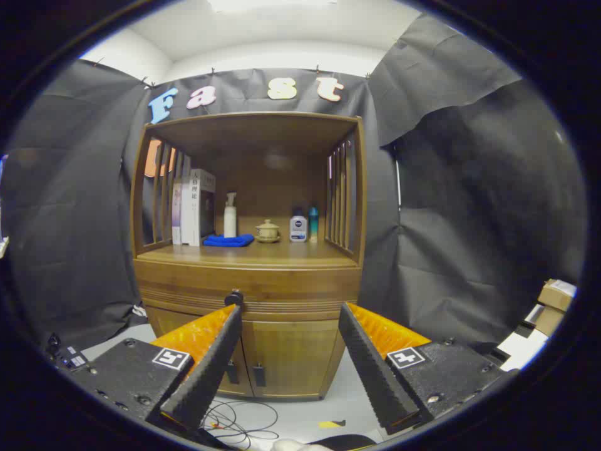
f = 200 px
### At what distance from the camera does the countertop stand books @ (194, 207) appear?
I'd estimate 56.1cm.

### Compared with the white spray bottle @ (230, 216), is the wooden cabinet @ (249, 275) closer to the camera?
yep

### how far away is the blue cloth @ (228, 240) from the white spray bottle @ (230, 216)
I get 13.2cm.

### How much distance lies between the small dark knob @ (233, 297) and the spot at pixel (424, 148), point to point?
About 105.1cm, straight-line.

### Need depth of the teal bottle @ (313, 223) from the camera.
The depth is 74.8cm.

